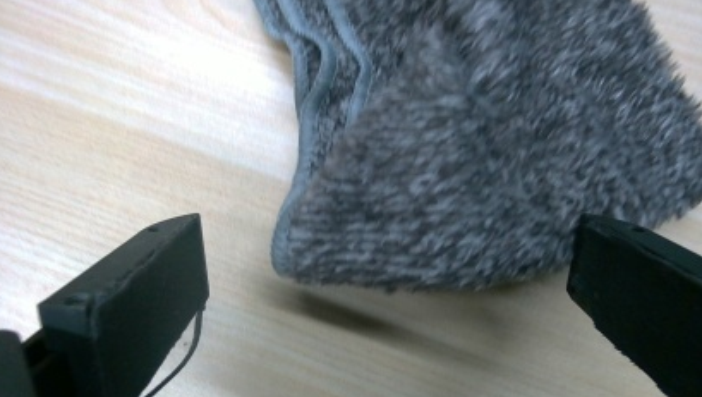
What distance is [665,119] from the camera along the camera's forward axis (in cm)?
11.3

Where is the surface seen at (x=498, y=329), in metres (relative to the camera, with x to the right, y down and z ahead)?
(0.045, 0.040, 0.114)

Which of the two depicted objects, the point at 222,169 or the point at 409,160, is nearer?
the point at 409,160

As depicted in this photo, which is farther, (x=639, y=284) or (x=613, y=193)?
(x=613, y=193)

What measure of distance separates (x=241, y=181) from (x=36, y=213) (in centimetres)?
6.8

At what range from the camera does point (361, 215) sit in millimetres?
96

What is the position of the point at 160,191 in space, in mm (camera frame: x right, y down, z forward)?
(-64, -2, 126)

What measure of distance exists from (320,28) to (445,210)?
0.257 feet

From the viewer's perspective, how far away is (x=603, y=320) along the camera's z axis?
0.077 m

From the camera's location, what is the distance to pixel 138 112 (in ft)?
0.441

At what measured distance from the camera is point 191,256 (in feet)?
0.261

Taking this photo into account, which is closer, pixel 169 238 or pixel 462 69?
pixel 169 238

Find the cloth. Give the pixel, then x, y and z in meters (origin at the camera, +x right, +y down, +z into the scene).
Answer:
[505,155], at (0.041, -0.011, 0.099)

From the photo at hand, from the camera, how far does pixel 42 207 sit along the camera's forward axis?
12.4 cm

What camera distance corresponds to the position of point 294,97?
13.6 centimetres

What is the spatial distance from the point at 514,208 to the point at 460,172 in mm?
17

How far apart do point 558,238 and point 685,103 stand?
67 mm

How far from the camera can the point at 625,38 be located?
115 millimetres
